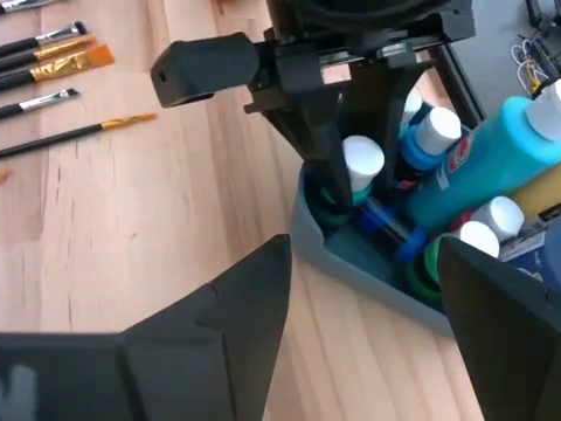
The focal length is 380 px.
### Which sits nearest the claw tips: the teal bottle near <514, 146> or the brush near <96, 57>? Use a full sentence.
From the fingertips, the nearer of the teal bottle near <514, 146> and the brush near <96, 57> is the teal bottle.

